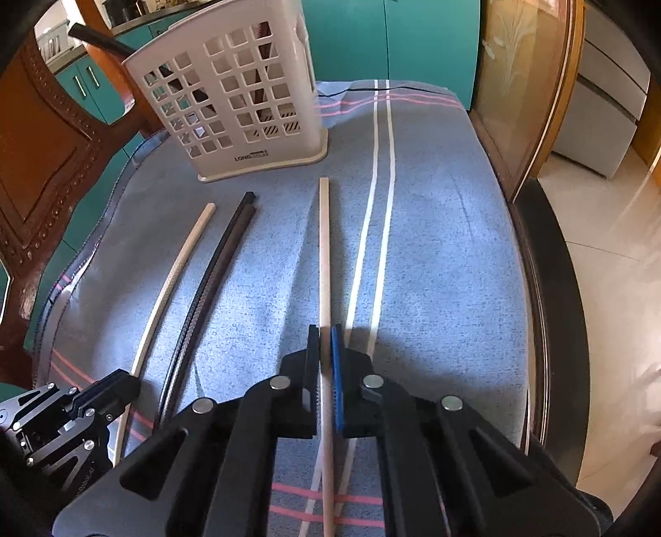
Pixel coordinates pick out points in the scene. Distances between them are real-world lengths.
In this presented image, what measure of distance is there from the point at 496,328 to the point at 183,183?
292 mm

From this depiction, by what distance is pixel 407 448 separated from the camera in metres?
0.049

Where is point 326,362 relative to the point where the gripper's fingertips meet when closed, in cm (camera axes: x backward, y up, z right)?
(0.9, -1.0, -0.1)

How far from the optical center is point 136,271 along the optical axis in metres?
0.177

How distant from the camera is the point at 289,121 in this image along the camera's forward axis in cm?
17.4

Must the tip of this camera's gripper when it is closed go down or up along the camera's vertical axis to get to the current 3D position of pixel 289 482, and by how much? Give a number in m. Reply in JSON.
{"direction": "down", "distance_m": 0.067}

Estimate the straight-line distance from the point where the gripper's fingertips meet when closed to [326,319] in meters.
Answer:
0.011

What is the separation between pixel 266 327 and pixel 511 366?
0.131 meters

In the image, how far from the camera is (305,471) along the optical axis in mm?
93

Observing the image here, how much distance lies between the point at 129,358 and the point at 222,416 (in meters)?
0.139

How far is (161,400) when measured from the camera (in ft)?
0.394

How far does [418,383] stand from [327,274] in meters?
0.077

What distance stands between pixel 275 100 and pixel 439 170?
0.133 metres

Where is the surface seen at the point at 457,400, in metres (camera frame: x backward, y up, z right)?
(-0.065, -0.041, 0.041)

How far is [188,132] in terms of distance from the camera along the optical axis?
17.5 cm

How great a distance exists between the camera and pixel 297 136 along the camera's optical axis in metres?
0.187

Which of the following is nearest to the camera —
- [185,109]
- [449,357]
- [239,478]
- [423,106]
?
[239,478]

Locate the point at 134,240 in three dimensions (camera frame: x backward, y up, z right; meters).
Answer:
(-0.195, 0.028, -0.188)

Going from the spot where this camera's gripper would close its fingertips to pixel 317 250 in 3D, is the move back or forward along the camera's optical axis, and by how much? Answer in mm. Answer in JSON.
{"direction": "forward", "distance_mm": 28}

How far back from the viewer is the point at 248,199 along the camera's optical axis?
0.190 m

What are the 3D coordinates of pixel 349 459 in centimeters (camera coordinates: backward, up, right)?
(-9.4, -8.9, 1.0)

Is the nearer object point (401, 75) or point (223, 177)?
point (223, 177)

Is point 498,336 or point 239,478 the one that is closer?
point 239,478

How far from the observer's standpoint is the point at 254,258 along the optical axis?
6.43 inches

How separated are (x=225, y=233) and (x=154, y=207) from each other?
0.387 feet

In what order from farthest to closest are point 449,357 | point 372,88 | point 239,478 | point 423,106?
1. point 372,88
2. point 423,106
3. point 449,357
4. point 239,478

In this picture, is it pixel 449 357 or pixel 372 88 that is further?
pixel 372 88
